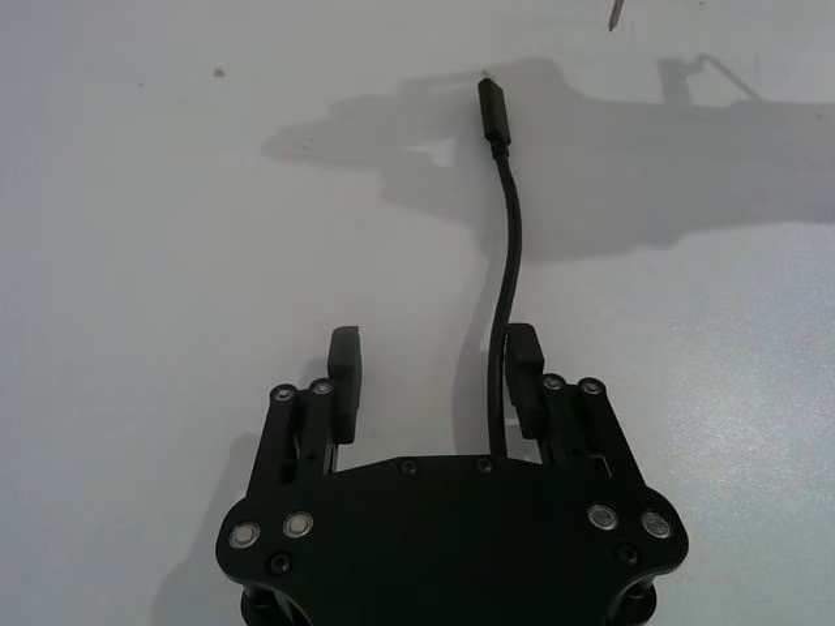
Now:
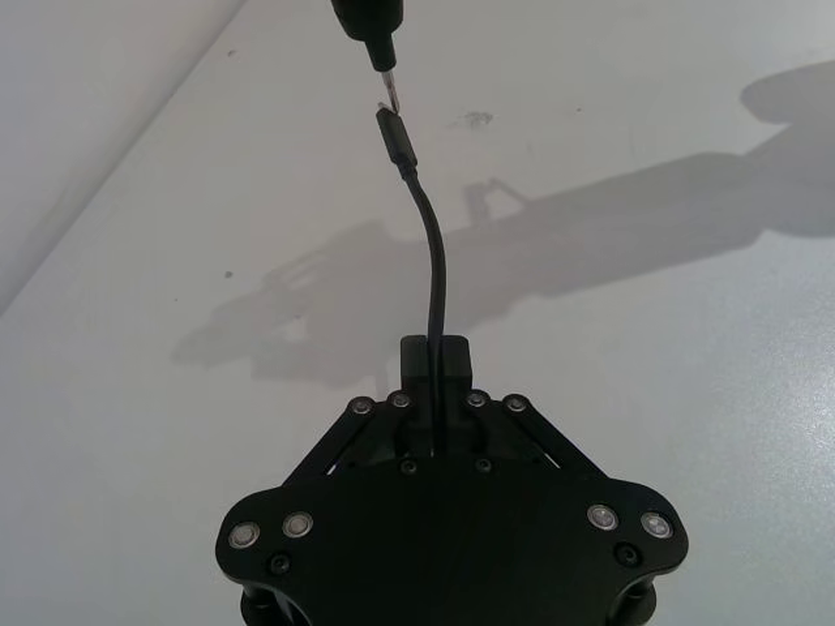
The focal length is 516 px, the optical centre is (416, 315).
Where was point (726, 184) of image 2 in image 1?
out of view
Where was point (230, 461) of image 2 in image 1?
[206, 296]
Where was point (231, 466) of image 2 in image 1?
[207, 303]
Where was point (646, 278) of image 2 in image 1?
[755, 221]
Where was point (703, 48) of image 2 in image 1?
out of view
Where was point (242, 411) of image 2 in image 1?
[232, 242]
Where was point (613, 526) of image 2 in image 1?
on the gripper
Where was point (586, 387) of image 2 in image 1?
[663, 324]
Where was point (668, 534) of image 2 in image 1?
on the gripper
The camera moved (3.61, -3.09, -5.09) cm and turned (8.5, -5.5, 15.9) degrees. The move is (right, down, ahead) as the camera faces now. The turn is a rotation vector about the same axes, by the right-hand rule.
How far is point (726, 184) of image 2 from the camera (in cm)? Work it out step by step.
Match in image 1: out of view, so can't triangulate
Depth ≈ 28.2 cm
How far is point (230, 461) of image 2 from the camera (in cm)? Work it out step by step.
Match in image 1: (206, 296)
Lens distortion: small
Without the rotation = (206, 296) rotated by (-8.5, 5.5, -15.9) degrees = (272, 422)
Shift in x = 272 - 230 = 42 px
Pixels from centre = 272 - 416 = -144 px
Depth = (focal length * move right - pixels from centre * move ahead) / shift = (516 * 3.61 - (-144) * (-5.09)) / 42 = (1862.76 - 732.96) / 42 = 1129.8 / 42 = 26.9 cm
